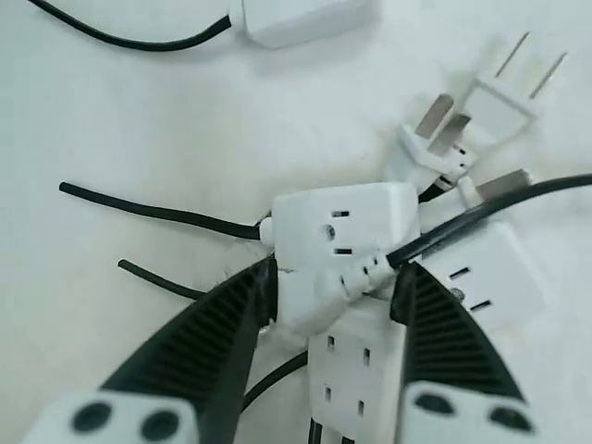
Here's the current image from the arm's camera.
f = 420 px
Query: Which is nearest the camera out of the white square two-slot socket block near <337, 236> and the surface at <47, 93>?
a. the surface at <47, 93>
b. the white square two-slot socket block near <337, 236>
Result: b
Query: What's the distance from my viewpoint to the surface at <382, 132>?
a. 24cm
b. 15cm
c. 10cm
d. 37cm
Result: b
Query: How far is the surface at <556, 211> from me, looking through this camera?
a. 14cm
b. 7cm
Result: a
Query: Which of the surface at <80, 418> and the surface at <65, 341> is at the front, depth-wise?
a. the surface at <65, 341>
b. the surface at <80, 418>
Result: b
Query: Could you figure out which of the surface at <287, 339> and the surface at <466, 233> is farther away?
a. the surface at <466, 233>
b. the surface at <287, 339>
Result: b
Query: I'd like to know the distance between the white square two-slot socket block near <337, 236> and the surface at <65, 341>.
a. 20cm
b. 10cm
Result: a
